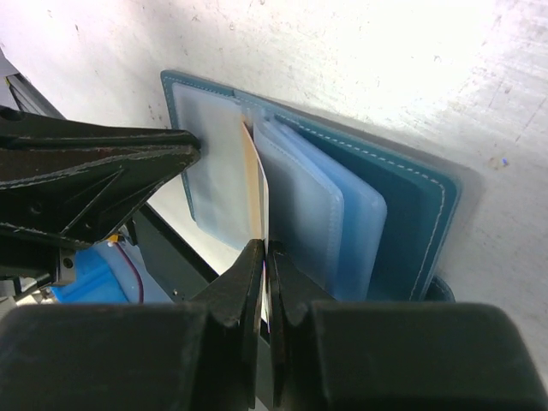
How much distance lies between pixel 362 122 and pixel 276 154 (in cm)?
3.2

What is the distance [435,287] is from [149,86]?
0.190 m

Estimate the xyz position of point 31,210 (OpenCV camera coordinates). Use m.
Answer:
(-0.114, 0.003, 0.157)

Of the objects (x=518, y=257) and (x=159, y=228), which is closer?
(x=518, y=257)

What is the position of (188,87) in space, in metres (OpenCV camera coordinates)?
(-0.042, -0.058, 0.168)

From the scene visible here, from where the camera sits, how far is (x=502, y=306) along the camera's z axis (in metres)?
0.105

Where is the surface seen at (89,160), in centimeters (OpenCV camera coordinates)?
(-8.2, -2.0, 15.0)

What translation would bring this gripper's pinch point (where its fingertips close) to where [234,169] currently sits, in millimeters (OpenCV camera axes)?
(-16, -37, 22)

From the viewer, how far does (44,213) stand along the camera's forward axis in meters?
0.162

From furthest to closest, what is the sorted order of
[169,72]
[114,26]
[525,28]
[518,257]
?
[114,26], [169,72], [518,257], [525,28]

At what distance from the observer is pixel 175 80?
6.88 inches

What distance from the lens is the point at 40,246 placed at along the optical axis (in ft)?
0.581

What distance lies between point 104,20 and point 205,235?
0.157 m

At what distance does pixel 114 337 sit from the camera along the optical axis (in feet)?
0.102

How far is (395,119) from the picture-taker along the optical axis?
0.101 meters

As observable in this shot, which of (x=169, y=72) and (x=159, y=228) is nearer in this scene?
(x=169, y=72)

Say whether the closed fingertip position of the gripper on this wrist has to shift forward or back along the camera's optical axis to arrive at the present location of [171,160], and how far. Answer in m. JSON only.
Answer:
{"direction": "forward", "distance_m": 0.022}

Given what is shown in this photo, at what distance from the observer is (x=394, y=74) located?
0.095 metres

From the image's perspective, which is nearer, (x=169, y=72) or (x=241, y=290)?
(x=241, y=290)

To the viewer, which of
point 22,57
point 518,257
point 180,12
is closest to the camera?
point 518,257

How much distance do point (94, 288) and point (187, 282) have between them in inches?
18.93

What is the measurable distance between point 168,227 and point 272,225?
22.0 cm

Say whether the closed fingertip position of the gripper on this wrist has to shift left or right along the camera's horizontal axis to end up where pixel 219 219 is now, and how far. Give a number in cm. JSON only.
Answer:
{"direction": "left", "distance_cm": 2.9}

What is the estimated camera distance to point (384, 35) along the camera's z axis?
0.300 feet

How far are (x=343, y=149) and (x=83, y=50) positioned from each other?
24.4cm

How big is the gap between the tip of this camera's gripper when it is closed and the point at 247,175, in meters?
0.037

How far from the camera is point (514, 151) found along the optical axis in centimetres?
8.2
